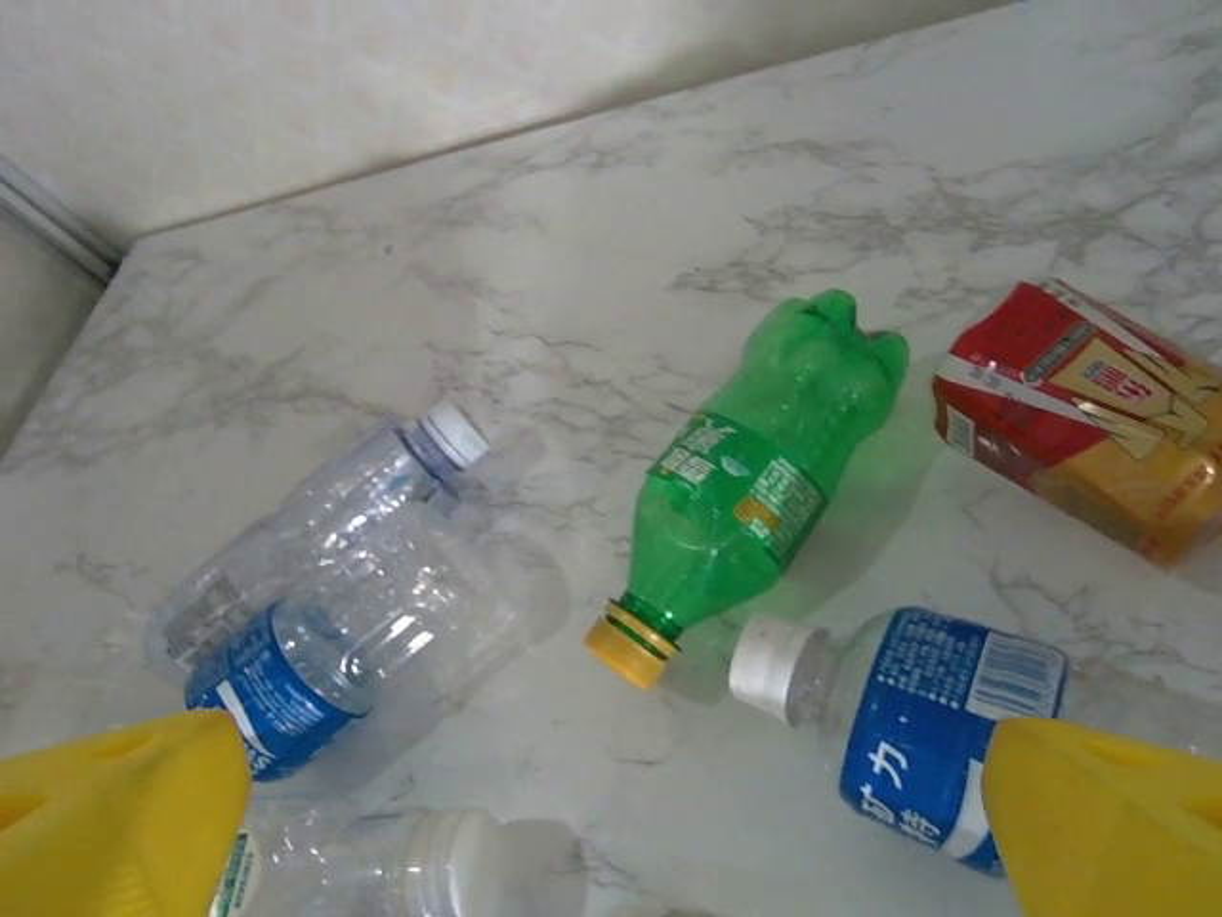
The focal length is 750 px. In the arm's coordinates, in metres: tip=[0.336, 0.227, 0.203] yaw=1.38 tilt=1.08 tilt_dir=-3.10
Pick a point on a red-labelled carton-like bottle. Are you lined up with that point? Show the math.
Red-labelled carton-like bottle: pixel (1079, 411)
Where the gripper would land if lowered straight down: (849, 891)
Offset right in the picture ≈ 0.096 m
Offset up in the picture ≈ 0.119 m
Picture right, in the arm's axes = (cos(yaw), sin(yaw)) = (cos(1.38), sin(1.38)) = (0.190, 0.982)
Picture up, in the arm's axes = (-sin(yaw), cos(yaw)) = (-0.982, 0.190)
Move = offset right · picture right + offset up · picture up = 0.096 · (0.190, 0.982) + 0.119 · (-0.982, 0.190) = (-0.099, 0.117) m
Goal = tip + move = (0.336, 0.227) + (-0.099, 0.117) = (0.237, 0.344) m
Distance to move = √((-0.099)² + 0.117²) = 0.153 m
Lined up (within 0.02 m)? 0.153 ≥ 0.02, so no
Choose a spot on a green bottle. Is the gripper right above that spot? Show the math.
Green bottle: pixel (753, 488)
Where the gripper would land if lowered straight down: (849, 891)
Offset right in the picture ≈ -0.004 m
Offset up in the picture ≈ 0.115 m
Picture right, in the arm's axes = (cos(yaw), sin(yaw)) = (cos(1.38), sin(1.38)) = (0.190, 0.982)
Picture up, in the arm's axes = (-sin(yaw), cos(yaw)) = (-0.982, 0.190)
Move = offset right · picture right + offset up · picture up = -0.004 · (0.190, 0.982) + 0.115 · (-0.982, 0.190) = (-0.114, 0.018) m
Goal = tip + move = (0.336, 0.227) + (-0.114, 0.018) = (0.222, 0.245) m
Distance to move = √((-0.114)² + 0.018²) = 0.115 m
Lined up (within 0.02 m)? 0.115 ≥ 0.02, so no
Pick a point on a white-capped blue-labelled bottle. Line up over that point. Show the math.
White-capped blue-labelled bottle: pixel (936, 719)
Where the gripper would land if lowered straight down: (849, 891)
Offset right in the picture ≈ 0.036 m
Offset up in the picture ≈ 0.033 m
Picture right, in the arm's axes = (cos(yaw), sin(yaw)) = (cos(1.38), sin(1.38)) = (0.190, 0.982)
Picture up, in the arm's axes = (-sin(yaw), cos(yaw)) = (-0.982, 0.190)
Move = offset right · picture right + offset up · picture up = 0.036 · (0.190, 0.982) + 0.033 · (-0.982, 0.190) = (-0.026, 0.042) m
Goal = tip + move = (0.336, 0.227) + (-0.026, 0.042) = (0.310, 0.269) m
Distance to move = √((-0.026)² + 0.042²) = 0.049 m
Lined up before the move (within 0.02 m)? 0.049 ≥ 0.02, so no
